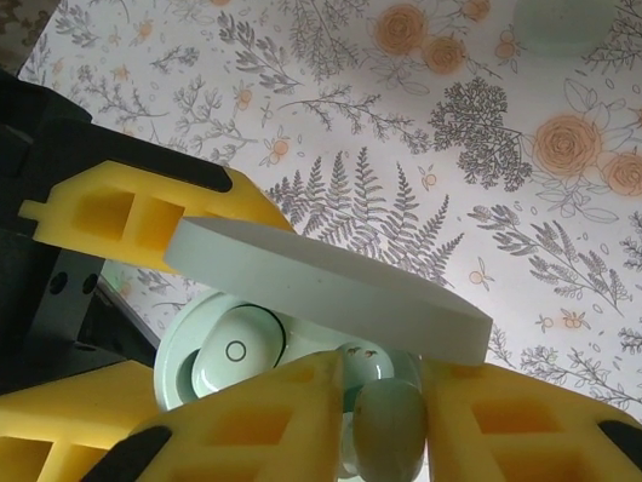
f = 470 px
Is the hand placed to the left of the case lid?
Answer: No
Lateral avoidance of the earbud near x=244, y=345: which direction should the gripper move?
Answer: Right
